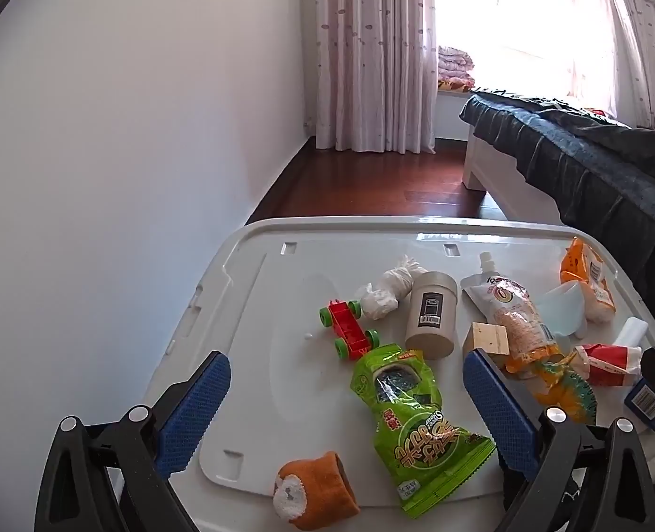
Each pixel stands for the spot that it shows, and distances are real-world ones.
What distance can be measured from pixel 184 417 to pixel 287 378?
18.1cm

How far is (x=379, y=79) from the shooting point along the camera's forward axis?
1.492 meters

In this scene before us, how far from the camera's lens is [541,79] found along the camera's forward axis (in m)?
1.573

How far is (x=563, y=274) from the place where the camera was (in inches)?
10.50

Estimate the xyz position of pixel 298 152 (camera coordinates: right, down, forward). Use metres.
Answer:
(-0.177, -0.672, 1.624)

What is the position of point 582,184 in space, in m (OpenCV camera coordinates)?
(0.523, -0.178, 0.410)

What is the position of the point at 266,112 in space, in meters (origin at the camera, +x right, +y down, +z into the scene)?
(-0.269, -0.656, 1.100)

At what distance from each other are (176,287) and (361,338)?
0.529 meters

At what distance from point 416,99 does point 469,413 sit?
1845 mm

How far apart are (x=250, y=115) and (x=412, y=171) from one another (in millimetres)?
965

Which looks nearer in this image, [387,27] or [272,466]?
[272,466]

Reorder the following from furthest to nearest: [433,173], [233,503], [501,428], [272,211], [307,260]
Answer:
[433,173] > [272,211] > [307,260] > [233,503] > [501,428]

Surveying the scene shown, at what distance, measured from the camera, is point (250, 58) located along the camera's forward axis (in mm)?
855

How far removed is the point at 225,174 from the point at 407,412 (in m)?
0.850

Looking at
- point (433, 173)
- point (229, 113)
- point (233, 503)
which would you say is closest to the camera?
point (233, 503)

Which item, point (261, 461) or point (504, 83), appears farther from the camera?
point (504, 83)

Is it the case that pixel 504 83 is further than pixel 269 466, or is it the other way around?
pixel 504 83

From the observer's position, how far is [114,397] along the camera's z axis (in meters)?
0.386

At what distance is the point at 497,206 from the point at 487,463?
4.293ft

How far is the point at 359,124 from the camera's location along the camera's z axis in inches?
66.72

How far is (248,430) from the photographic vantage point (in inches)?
7.99

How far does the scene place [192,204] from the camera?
26.50 inches

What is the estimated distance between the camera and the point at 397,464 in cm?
14.8
